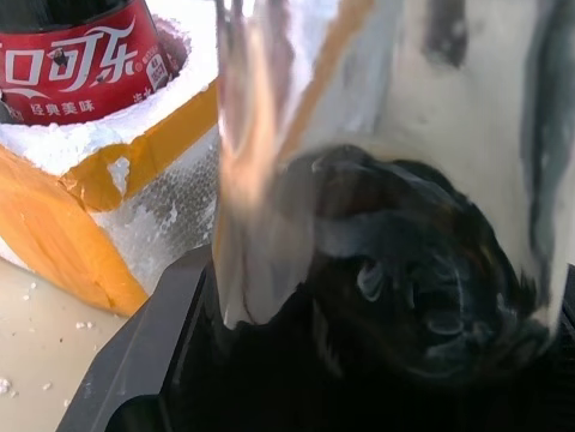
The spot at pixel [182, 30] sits 0.16 m from the camera.
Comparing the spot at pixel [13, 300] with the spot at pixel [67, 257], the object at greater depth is the spot at pixel [13, 300].
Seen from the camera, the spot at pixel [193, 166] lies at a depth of 0.14 m.
